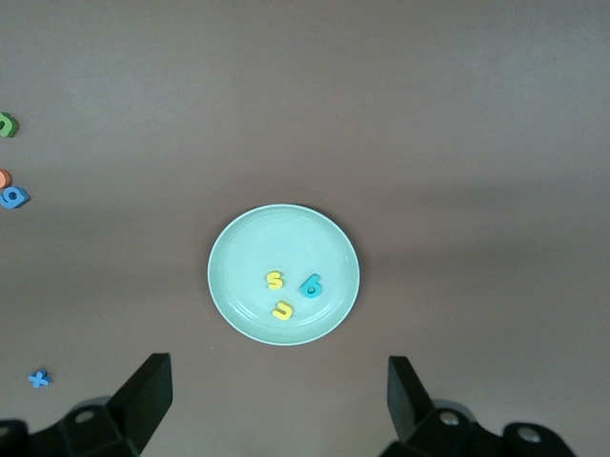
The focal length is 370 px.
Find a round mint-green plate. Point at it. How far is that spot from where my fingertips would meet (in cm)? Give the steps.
Where the fingertips would meet: pixel (283, 364), depth ≈ 16.4 cm
Round mint-green plate: pixel (291, 240), depth ≈ 48.7 cm
Ahead = object depth − fingertip depth = 48.7 − 16.4 = 32.3 cm
Right of the fingertips ≈ -1.0 cm
Down from the fingertips ≈ -4.6 cm
Straight-line distance = √(ahead² + right² + down²) = √(32.3² + (-1.0)² + (-4.6)²) = 32.6 cm
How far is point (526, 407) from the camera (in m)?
0.554
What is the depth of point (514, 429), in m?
0.099
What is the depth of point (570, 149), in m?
0.453
